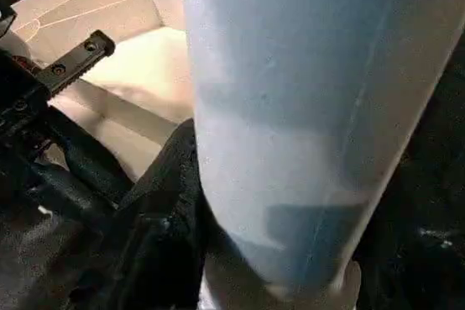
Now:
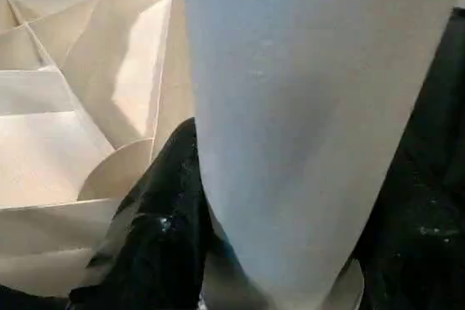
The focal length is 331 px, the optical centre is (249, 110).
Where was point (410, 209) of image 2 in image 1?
on the gripper
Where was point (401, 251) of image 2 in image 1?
on the gripper
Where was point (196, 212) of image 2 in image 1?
on the gripper
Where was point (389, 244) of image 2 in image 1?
on the gripper
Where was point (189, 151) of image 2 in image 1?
on the gripper
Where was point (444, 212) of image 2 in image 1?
on the gripper
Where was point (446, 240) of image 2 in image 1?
on the gripper
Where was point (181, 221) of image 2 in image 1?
on the gripper
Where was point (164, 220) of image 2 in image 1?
on the gripper
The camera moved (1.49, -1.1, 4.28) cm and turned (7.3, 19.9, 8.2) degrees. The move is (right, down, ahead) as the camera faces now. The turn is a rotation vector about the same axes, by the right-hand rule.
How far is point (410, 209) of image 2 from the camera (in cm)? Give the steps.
In image 1: it moves with the camera, so can't triangulate
Estimated depth ≈ 6.5 cm
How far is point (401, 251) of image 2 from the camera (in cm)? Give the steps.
In image 1: it moves with the camera, so can't triangulate
Estimated depth ≈ 6.3 cm
